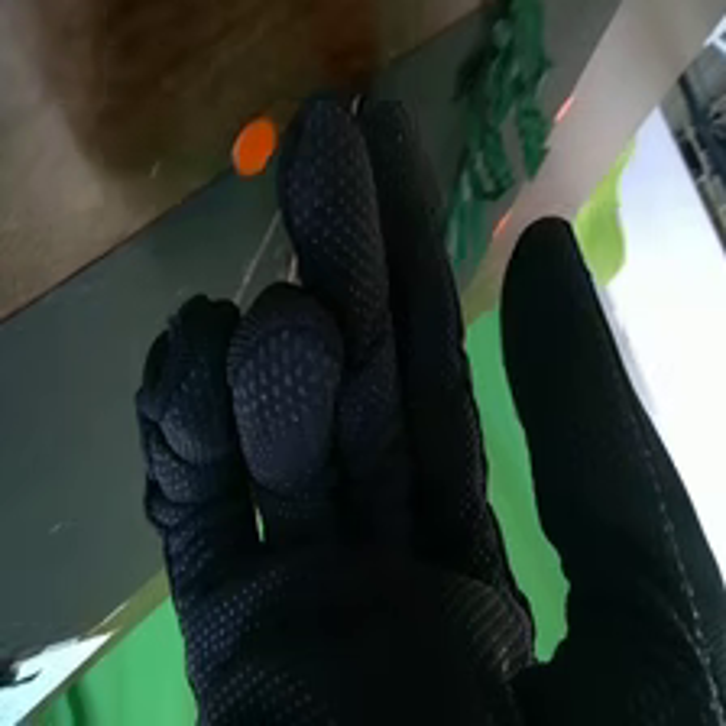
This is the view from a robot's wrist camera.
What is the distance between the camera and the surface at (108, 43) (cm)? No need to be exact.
7 cm
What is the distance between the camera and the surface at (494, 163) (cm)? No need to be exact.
19 cm
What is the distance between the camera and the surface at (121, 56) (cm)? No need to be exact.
8 cm
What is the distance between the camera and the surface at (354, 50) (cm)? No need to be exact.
11 cm
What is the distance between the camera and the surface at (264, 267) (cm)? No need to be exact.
15 cm
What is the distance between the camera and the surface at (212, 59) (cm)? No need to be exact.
9 cm
